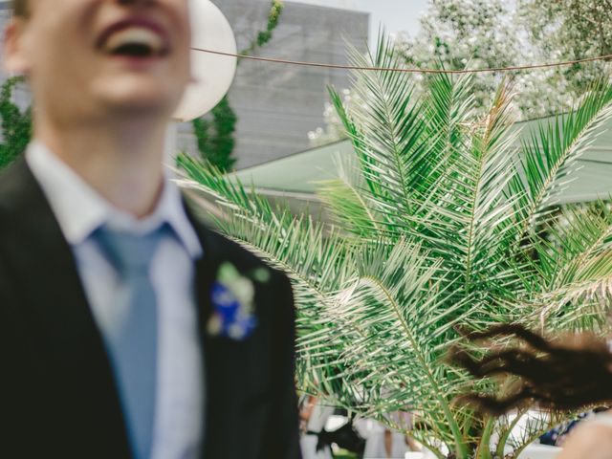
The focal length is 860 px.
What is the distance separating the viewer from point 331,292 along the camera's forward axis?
3.93 m

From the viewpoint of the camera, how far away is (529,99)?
1742 centimetres

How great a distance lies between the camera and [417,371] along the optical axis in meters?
4.11

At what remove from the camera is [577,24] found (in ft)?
56.9

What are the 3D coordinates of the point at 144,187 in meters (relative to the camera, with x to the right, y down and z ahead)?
(-0.12, -0.03, 0.67)

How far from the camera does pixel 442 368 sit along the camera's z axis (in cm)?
418

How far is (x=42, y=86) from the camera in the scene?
630mm

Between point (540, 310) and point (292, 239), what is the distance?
1.18 meters

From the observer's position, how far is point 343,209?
489 centimetres

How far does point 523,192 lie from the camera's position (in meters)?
4.46

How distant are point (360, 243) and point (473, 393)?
324 cm

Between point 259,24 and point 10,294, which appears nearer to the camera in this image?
point 10,294

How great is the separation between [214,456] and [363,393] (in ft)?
12.0

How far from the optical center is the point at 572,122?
4578 millimetres

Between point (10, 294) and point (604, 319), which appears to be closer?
point (10, 294)

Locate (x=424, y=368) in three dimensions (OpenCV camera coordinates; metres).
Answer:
(0.56, 0.65, 4.04)

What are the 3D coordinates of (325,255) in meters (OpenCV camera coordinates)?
(0.09, 0.13, 4.09)

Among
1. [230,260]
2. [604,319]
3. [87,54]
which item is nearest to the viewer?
[87,54]

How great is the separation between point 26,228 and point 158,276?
0.35ft

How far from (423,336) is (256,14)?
2640 cm

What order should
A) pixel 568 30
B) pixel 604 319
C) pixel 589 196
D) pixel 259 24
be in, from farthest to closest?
pixel 259 24
pixel 568 30
pixel 589 196
pixel 604 319

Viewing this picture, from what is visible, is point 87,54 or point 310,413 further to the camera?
point 310,413

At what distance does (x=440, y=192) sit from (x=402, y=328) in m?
0.88
